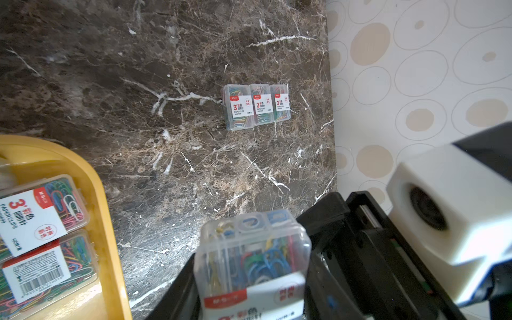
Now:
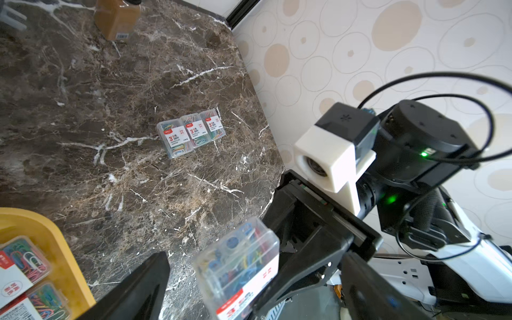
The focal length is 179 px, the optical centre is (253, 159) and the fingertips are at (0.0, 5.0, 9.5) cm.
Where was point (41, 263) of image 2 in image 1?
[79, 211]
